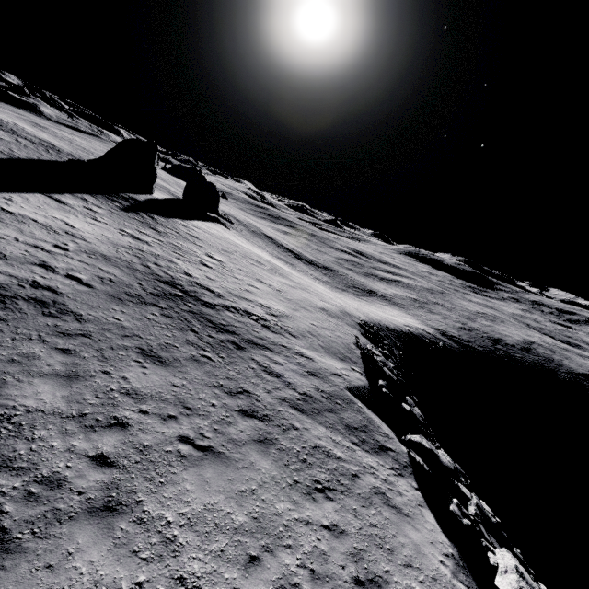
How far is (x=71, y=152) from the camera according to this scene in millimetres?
38719

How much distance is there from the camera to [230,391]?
10477 mm

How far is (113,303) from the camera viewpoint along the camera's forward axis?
12.5m

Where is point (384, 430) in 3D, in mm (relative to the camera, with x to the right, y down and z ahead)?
(3775, 5711, 12391)

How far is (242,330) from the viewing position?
1509 centimetres

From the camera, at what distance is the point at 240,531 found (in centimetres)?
644

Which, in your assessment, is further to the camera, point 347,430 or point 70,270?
point 70,270

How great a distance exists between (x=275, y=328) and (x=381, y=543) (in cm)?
1106

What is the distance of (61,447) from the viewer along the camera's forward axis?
6570 mm

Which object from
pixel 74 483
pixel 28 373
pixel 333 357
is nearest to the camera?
pixel 74 483

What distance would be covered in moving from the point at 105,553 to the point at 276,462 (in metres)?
4.31

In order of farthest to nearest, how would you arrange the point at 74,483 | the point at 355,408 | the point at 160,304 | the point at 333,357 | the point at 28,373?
the point at 333,357, the point at 160,304, the point at 355,408, the point at 28,373, the point at 74,483

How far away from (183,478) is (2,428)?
13.3 ft

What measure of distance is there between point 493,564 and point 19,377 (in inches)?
542

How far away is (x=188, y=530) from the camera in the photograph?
607 cm

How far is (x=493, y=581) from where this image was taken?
844 centimetres

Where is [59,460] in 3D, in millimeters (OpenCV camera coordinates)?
(-5049, 3567, 6324)

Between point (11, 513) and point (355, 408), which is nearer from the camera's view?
point (11, 513)

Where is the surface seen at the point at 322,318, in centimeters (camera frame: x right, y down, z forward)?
(217, 189, 2278)

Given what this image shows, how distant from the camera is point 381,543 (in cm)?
744

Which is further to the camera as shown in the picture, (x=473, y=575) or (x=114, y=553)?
(x=473, y=575)

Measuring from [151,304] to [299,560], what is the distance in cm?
1128

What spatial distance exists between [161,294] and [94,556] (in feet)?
37.1
